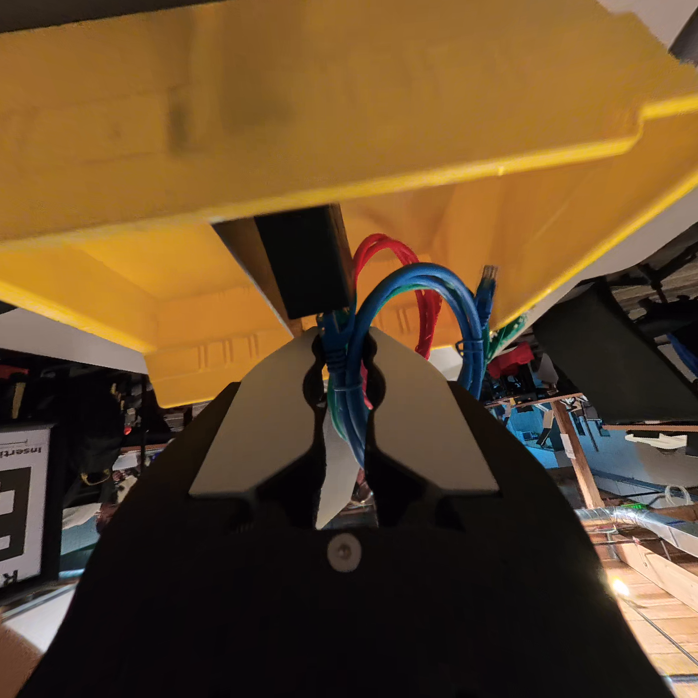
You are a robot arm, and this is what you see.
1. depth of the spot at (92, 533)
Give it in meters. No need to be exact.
~3.29 m.
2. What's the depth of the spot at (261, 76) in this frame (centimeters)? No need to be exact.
~9 cm.
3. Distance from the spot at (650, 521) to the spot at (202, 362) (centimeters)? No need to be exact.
~623 cm.
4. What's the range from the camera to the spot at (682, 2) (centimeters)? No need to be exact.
~13 cm.
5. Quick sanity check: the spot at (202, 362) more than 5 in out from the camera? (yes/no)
Yes.
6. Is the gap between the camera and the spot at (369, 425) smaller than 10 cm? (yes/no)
Yes.
